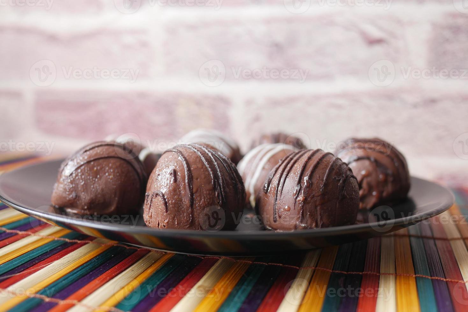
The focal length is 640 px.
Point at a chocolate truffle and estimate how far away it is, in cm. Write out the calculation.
Pixel: (193, 190)
Edges: (146, 193), (244, 189)
Size in the image = √((244 − 146)² + (193 − 189)²) = 98 px
True size ≈ 3.9 cm
Distance = focal length × true size ÷ size in the image = 640 × 3.9 ÷ 98 = 25.5 cm
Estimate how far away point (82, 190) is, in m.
0.275
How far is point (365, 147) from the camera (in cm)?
30.0
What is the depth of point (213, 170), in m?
0.256
